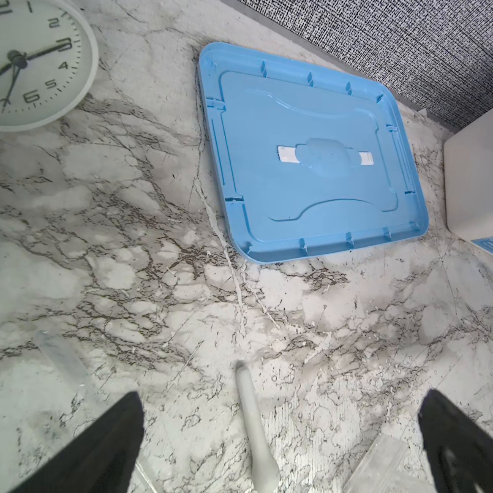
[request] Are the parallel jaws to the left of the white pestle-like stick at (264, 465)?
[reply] no
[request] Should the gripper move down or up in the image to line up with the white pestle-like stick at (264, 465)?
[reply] down
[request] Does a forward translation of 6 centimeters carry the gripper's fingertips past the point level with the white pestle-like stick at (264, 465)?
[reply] no
